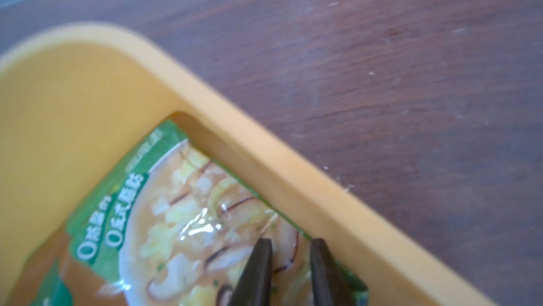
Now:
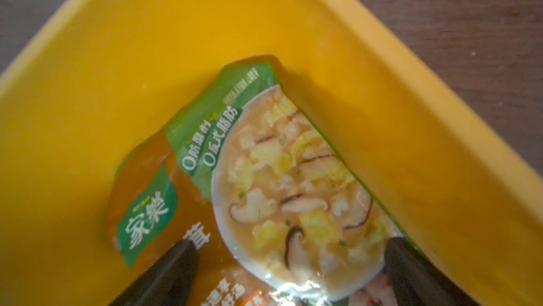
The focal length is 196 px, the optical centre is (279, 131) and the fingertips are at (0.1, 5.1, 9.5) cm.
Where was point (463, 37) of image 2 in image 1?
[359, 61]
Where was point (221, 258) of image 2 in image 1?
out of view
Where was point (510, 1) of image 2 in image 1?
[388, 23]
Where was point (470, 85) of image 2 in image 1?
[376, 102]
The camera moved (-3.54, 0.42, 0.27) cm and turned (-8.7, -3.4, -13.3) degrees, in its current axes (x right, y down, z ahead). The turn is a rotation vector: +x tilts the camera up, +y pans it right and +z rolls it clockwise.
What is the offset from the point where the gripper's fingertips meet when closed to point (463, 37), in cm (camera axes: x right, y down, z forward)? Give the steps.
In image 1: (359, 61)
Lens distortion: small
Without the rotation = (359, 61) rotated by (8.7, 3.4, 13.3) degrees = (398, 47)
Parallax in x = 398 - 463 = -65 px
Pixels from centre = 398 - 279 = 119 px
Depth = (focal length × move right - pixels from centre × move ahead) / parallax = (196 × (-3.54) - 119 × 0.27) / (-65) = (-693.84 - 32.13) / (-65) = -725.97 / (-65) = 11.2 cm
Right of the camera ≈ 10.5 cm
Down from the camera ≈ -5.1 cm
Offset = (right, down, depth) - fingertips = (10.5, -5.1, 11.2) - (0.1, 5.1, 9.5) = (10.4, -10.2, 1.7) cm
Between the fingers? no
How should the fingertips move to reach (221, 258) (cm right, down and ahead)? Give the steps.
In image 1: out of view, so can't triangulate
Depth ≈ 9.0 cm
Right of the camera ≈ -2.7 cm
Down from the camera ≈ 5.4 cm
Offset = (right, down, depth) - fingertips = (-2.7, 5.4, 9.0) - (0.1, 5.1, 9.5) = (-2.8, 0.3, -0.5) cm
Between the fingers? maybe
